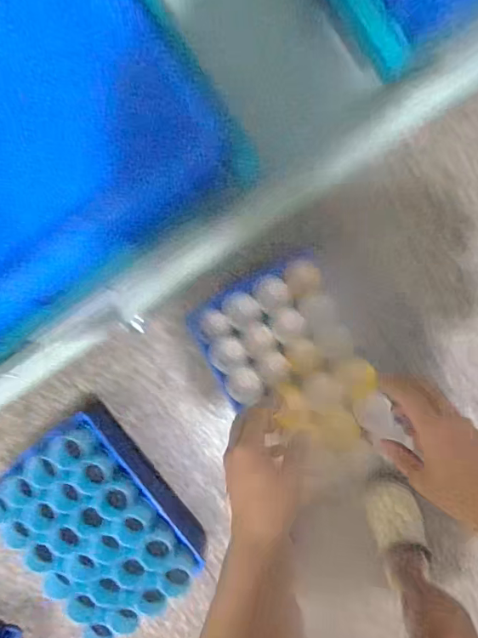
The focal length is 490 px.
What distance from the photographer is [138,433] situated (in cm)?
101.0

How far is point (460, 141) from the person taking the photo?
0.93 metres

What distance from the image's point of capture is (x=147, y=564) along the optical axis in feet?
2.90

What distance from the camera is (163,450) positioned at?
1008mm

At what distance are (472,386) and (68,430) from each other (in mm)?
768

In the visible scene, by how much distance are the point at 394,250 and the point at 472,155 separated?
8.69 inches

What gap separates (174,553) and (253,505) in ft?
2.01

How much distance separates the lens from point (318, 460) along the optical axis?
811mm

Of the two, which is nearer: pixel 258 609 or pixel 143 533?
pixel 258 609

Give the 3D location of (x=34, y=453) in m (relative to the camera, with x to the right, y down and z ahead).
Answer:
(-0.382, 0.253, 0.874)

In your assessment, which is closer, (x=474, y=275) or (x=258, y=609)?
(x=258, y=609)

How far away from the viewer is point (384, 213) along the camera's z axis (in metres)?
0.92

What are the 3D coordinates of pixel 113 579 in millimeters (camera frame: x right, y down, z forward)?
(-238, 494, 877)

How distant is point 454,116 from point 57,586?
113.5 centimetres

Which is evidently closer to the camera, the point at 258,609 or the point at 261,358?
the point at 258,609

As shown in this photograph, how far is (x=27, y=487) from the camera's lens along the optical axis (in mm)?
866

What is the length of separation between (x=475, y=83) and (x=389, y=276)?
363mm

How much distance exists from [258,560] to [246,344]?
1.764ft

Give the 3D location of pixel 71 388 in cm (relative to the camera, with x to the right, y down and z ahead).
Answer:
(-35.3, 14.8, 99.2)

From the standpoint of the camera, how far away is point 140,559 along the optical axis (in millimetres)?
879

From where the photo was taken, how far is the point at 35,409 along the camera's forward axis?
3.259 ft
